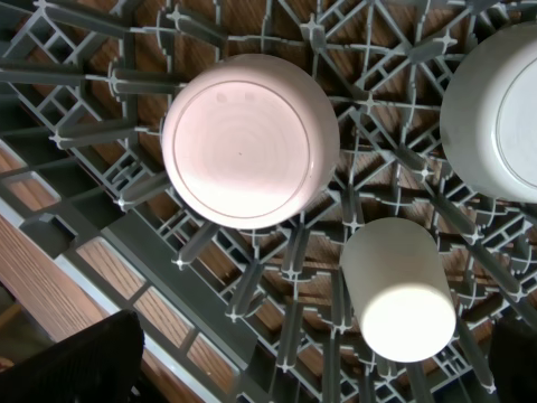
- How far is the white cup at (395, 275) from where the fingertips are? Use metres.
- ~0.130 meters
